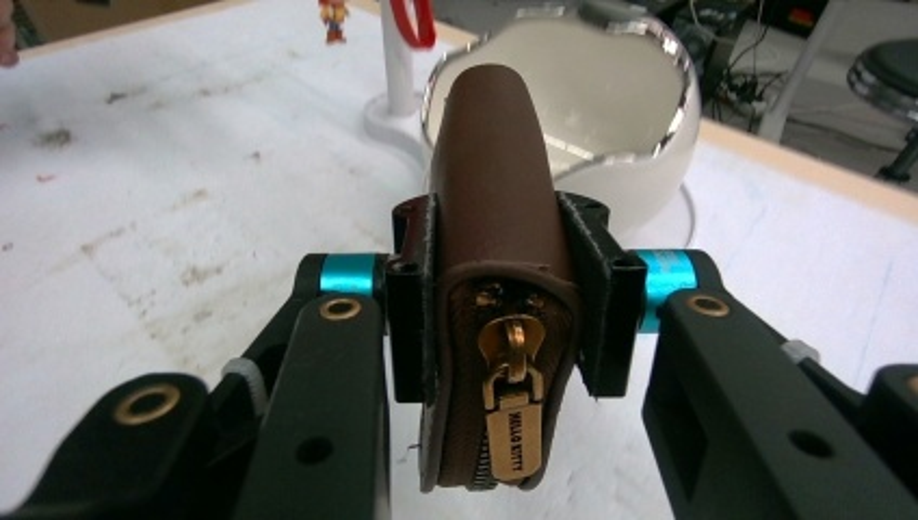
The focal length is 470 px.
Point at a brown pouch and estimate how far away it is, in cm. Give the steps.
Location: (505, 289)
Edge pixels: (436, 276), (572, 281)
Span in the image = sqrt((572 - 436)**2 + (281 - 276)**2) = 136 px
Actual span ~ 2.4 cm
Distance = focal length * actual span / span in the image = 470 * 2.4 / 136 = 8.3 cm
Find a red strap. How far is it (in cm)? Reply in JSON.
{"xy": [423, 37], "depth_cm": 29.2}
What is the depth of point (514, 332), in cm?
8.1
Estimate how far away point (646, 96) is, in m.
0.23
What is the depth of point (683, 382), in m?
0.07
